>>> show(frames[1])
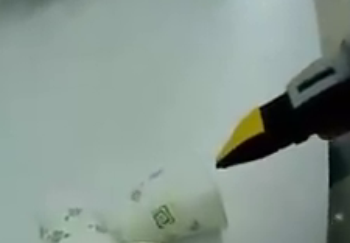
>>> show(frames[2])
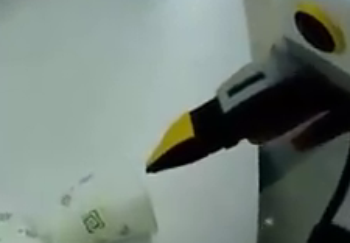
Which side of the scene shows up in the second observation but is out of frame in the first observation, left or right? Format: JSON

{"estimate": "right"}

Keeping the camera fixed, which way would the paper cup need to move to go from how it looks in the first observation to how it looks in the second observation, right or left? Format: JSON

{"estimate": "left"}

